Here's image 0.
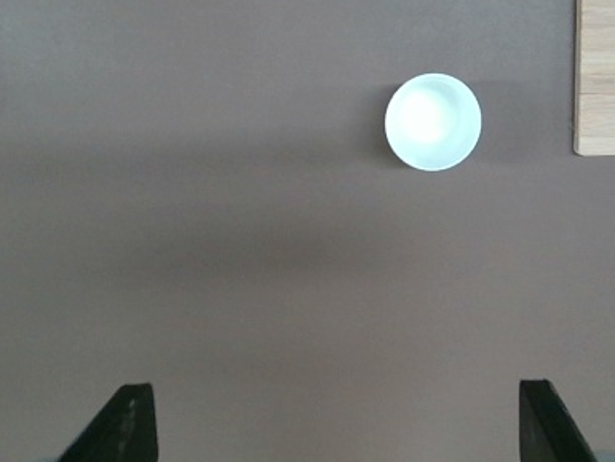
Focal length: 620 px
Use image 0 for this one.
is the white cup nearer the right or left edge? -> Right
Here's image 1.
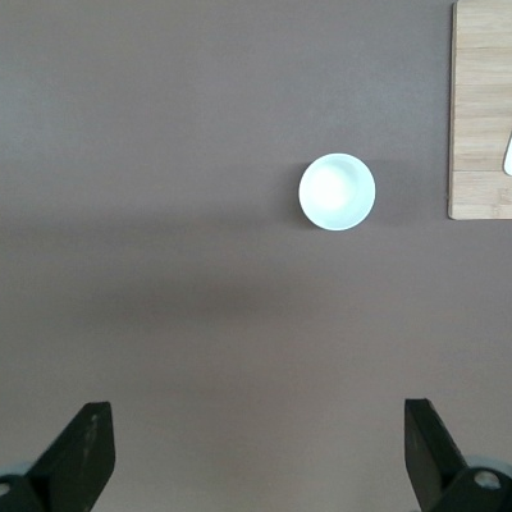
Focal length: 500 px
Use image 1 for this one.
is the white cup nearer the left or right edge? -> Right
